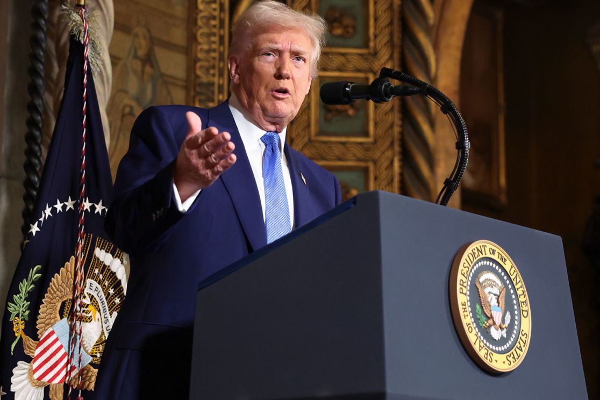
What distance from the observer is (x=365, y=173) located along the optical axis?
36.2 ft

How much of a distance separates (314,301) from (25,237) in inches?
142

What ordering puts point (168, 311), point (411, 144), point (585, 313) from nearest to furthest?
1. point (168, 311)
2. point (411, 144)
3. point (585, 313)

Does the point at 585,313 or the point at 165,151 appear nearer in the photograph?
the point at 165,151

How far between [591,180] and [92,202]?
12157 mm

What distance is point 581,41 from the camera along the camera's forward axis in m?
18.5

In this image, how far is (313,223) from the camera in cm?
318

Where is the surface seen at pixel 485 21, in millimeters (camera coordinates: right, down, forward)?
(1709, -1639, 17636)

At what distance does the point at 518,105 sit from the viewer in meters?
18.5

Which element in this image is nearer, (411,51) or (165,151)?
(165,151)

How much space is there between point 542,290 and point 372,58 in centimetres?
777

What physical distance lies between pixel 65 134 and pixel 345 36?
193 inches

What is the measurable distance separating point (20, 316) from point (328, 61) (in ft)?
17.4

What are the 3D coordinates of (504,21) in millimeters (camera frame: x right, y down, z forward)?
(1953, -1706, 18356)

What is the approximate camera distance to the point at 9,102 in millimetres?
7992

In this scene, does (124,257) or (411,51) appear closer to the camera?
(124,257)

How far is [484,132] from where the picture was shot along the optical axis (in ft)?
56.0

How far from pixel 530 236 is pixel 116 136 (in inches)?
223

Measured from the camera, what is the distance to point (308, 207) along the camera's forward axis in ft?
14.7

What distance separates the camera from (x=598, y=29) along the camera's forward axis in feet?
58.2

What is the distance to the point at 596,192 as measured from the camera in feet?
59.4

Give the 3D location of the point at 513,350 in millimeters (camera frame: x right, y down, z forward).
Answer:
(359, 254, 3232)

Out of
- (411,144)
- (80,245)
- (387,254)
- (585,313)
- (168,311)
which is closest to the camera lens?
(387,254)
